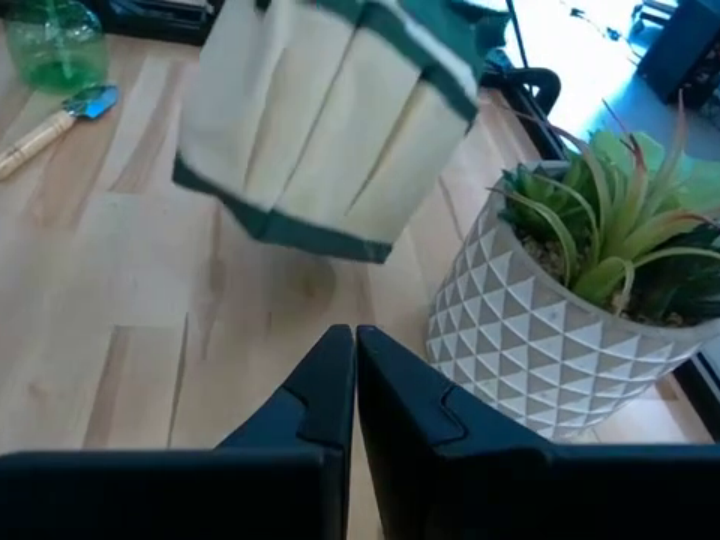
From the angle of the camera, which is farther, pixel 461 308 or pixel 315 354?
pixel 461 308

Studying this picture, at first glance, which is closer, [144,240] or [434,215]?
[144,240]

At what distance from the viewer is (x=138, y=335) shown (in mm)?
296

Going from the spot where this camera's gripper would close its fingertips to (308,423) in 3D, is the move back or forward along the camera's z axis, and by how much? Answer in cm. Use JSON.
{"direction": "back", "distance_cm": 4.7}

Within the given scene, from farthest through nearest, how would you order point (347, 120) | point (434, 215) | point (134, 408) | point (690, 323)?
point (434, 215) → point (134, 408) → point (690, 323) → point (347, 120)

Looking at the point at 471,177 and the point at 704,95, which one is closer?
the point at 471,177

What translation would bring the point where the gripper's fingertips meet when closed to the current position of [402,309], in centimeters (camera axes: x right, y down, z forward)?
(3.0, 1.1, 25.5)

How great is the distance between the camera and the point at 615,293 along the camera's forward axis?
0.240 metres

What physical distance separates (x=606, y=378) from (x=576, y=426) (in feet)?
0.182

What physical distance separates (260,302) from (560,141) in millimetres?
397

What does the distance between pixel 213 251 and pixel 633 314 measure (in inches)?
10.55

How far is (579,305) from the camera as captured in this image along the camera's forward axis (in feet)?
0.742

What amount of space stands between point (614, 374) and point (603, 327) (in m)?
0.034

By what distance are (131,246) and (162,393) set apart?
0.402 ft

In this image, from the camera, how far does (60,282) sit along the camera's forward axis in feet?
1.005

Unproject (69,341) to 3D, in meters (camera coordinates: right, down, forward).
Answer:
(-0.177, 0.044, 0.282)

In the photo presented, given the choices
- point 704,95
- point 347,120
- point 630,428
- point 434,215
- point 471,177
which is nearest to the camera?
point 347,120

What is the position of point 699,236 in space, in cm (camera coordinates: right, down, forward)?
(14.2, -1.4, 21.7)

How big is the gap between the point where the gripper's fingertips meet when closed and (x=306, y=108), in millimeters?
123

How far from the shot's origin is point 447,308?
30.4 centimetres

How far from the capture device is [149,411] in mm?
266

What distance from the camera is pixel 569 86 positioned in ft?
9.565

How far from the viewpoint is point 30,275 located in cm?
30.5

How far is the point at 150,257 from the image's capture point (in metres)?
0.339

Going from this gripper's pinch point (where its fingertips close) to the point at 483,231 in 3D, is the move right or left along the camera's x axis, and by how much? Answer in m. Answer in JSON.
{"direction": "right", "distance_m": 0.065}

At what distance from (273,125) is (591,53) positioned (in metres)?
3.813

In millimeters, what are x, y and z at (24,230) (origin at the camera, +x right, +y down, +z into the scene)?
(-241, -29, 327)
